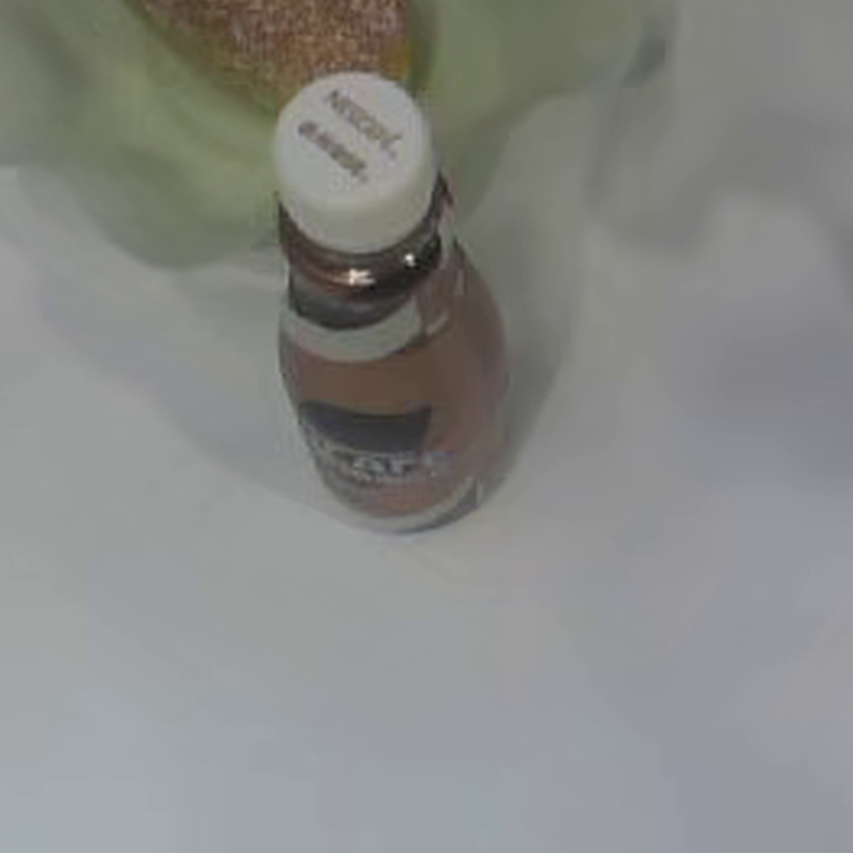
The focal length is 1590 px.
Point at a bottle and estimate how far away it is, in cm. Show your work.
Position in the image: (387, 338)
Opposite edges: (279, 337), (472, 269)
Size in the image = sqrt((472 - 279)**2 + (337 - 269)**2) = 205 px
True size ~ 4.8 cm
Distance = focal length * true size / size in the image = 1590 * 4.8 / 205 = 37.2 cm
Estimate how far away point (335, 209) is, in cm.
31.4
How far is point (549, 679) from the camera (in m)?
0.451
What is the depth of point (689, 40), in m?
0.499
